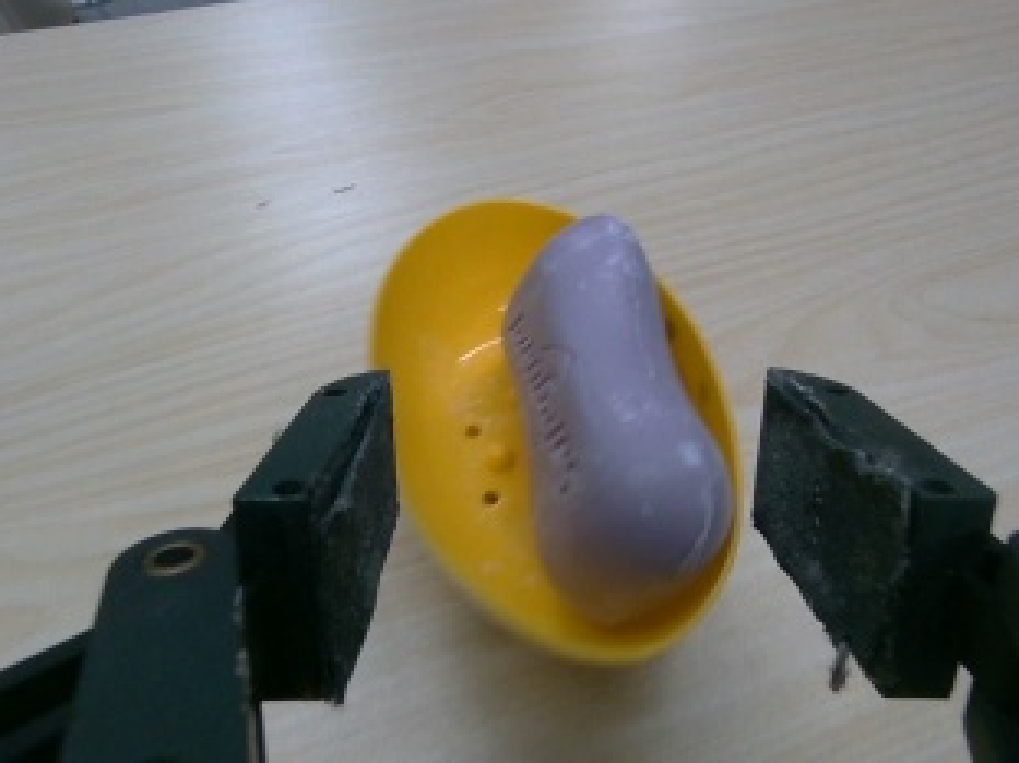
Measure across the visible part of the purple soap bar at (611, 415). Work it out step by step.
True size ≈ 3.3 cm
Edge pixels: (530, 446), (683, 389)
Size in the image = √((683 - 530)² + (446 - 389)²) = 163 px
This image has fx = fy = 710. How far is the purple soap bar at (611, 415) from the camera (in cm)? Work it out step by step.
Distance from the camera = focal length · true size / size in the image = 710 · 3.3 / 163 = 14.4 cm
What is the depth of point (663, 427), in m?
0.131
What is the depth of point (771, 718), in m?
0.166
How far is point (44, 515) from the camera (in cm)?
19.5
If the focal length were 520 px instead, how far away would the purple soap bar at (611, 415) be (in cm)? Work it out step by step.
Distance from the camera = focal length · true size / size in the image = 520 · 3.3 / 163 = 10.5 cm
